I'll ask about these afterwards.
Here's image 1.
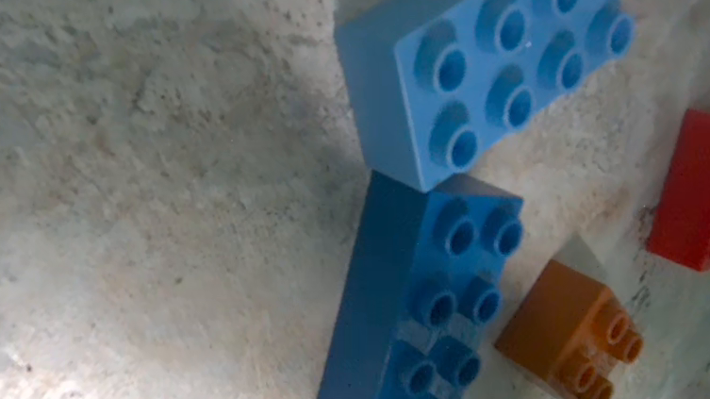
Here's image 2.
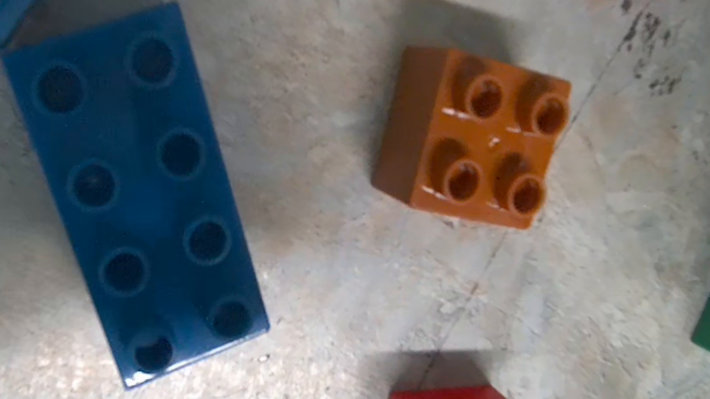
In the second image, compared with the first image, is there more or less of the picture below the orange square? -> more
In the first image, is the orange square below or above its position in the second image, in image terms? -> below
